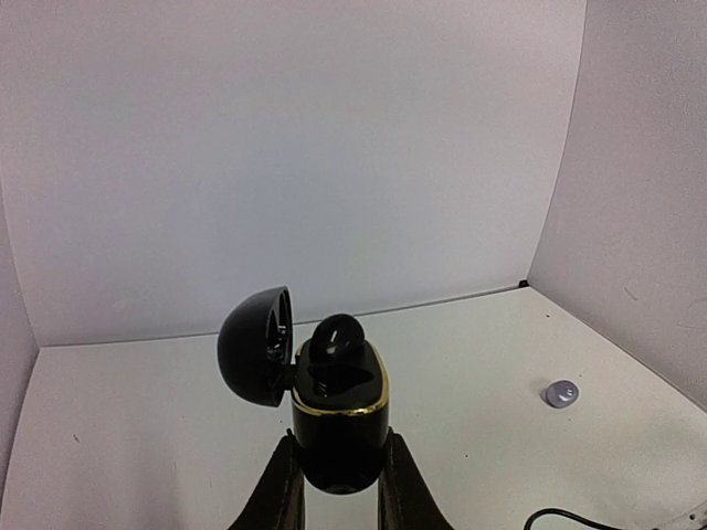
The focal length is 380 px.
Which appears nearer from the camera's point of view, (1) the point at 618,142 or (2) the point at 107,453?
(2) the point at 107,453

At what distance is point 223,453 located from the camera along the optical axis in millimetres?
385

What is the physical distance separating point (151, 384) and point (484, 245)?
0.73 meters

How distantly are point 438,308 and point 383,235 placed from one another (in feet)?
0.70

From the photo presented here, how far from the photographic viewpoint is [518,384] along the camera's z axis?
1.840 ft

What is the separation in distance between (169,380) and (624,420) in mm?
738

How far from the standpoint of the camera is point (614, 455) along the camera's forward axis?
40.6 cm

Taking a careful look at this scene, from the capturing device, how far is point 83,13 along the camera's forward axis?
0.33 m

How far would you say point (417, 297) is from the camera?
2.632 ft

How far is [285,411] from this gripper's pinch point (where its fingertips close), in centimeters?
40.9

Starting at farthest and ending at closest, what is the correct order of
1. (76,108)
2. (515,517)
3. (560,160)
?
(560,160), (76,108), (515,517)

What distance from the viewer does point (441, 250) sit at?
77.4 cm

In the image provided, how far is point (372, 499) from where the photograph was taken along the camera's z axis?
0.35m

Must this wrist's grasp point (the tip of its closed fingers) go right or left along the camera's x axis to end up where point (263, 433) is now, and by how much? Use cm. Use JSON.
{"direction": "left", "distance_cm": 9.9}

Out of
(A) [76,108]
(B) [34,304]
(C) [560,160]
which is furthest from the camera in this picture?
(C) [560,160]

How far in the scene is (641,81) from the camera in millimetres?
599

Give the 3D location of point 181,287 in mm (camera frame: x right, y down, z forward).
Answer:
(-258, 47, 560)

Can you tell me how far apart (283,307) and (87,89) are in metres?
0.48

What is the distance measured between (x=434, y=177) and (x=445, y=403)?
16.00 inches

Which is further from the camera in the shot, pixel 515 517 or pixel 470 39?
pixel 470 39

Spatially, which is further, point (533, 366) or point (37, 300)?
point (533, 366)

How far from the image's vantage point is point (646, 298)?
0.66 metres

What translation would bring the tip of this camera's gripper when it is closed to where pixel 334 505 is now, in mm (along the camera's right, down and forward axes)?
(-10, 212, 250)

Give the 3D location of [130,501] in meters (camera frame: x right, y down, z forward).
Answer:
(-0.224, 0.256, 0.293)

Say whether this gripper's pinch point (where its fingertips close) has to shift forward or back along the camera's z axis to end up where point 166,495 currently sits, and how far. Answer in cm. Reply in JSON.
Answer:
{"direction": "forward", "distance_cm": 22.1}

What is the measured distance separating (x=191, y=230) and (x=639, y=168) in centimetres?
92.4

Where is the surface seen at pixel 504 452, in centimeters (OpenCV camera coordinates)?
(21.6, 26.0, 42.6)
